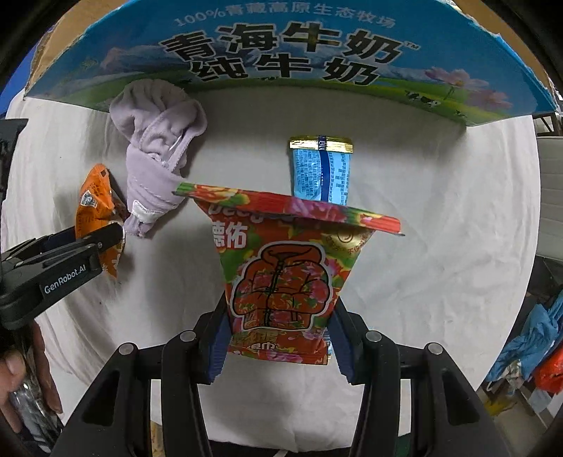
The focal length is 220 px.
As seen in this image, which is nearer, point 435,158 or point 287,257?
point 287,257

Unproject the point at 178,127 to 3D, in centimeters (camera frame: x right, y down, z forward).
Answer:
(-6.1, -6.6, 10.9)

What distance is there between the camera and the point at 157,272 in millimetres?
154

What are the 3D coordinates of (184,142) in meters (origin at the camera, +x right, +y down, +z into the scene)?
(-0.057, -0.056, 0.113)

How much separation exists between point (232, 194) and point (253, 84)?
0.357 ft

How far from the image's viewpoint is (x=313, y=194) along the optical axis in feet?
0.433

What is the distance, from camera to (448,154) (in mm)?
126

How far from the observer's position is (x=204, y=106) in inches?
5.10

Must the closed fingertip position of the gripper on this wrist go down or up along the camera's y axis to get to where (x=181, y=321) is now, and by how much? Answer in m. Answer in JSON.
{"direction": "down", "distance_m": 0.036}

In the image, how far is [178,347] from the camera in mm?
66

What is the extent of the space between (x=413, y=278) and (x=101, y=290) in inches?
11.42

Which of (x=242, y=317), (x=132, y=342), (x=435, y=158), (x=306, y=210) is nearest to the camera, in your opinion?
(x=306, y=210)

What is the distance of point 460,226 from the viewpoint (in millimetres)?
136

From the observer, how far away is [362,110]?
125 mm

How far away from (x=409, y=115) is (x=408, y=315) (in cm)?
16.1

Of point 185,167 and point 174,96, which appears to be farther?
point 185,167

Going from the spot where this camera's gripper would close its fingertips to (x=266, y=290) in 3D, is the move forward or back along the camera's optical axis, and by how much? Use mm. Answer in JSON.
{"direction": "back", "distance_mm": 39}

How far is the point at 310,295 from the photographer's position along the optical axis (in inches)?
3.59

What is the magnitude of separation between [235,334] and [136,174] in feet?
0.360

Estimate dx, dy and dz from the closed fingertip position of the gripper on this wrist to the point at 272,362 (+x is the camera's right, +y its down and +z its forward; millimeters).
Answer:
(-8, 72, 36)

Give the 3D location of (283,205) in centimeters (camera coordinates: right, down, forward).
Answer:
(0.1, -0.9, 6.7)

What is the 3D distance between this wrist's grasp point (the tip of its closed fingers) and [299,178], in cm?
7.4

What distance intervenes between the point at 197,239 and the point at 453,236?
0.664 feet

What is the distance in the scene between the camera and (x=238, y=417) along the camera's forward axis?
0.185 metres

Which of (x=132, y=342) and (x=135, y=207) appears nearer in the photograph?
(x=135, y=207)

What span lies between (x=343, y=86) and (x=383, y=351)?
0.507 feet

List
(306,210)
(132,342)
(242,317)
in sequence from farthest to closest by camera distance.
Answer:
(132,342) > (242,317) > (306,210)
